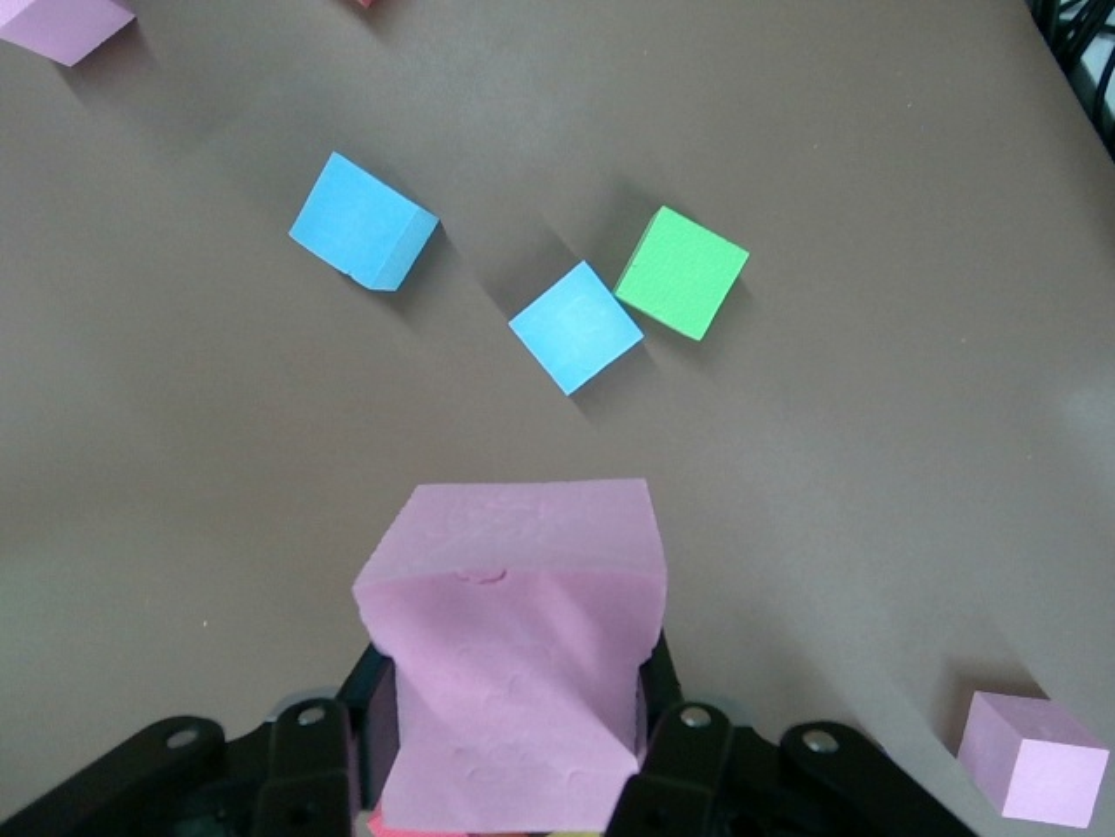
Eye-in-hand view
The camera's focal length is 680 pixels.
Input: How wide is the green block located at (683, 269) where the fingers would close on it?
(1) 6.0 cm
(2) 10.6 cm
Output: (1)
Input: Can you estimate how wide the blue block located at (358, 225) actually is?
(1) 21.5 cm
(2) 36.4 cm
(3) 12.8 cm
(4) 7.6 cm
Output: (4)
Input: Tell which is farther away: the pale pink block located at (513, 600) or the green block located at (683, 269).
(1) the pale pink block
(2) the green block
Output: (2)
